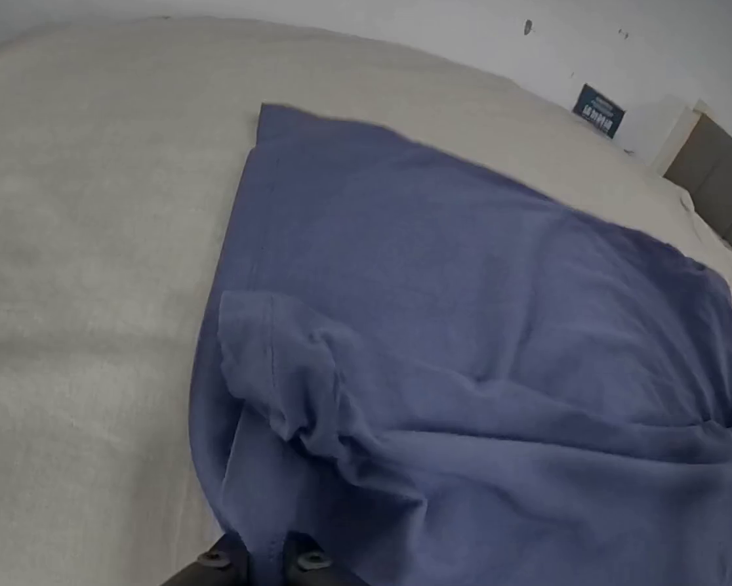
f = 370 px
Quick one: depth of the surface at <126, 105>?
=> Approx. 25.7 centimeters
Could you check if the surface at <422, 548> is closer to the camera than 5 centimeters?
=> No
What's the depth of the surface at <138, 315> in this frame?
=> Approx. 13.6 centimeters
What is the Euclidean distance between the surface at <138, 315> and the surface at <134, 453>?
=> Approx. 6.1 centimeters
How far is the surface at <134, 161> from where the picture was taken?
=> Approx. 20.4 centimeters
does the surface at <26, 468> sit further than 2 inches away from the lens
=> Yes
